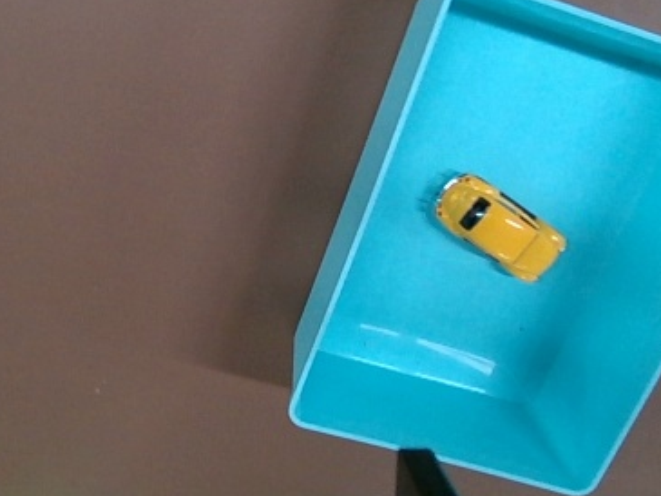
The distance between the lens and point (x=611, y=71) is 536 millimeters.
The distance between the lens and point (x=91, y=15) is 473 millimeters.
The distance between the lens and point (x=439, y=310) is 595 millimeters.
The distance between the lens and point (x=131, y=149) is 513 millimeters.
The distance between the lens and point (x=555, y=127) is 547 millimeters.
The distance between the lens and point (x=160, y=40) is 486 millimeters.
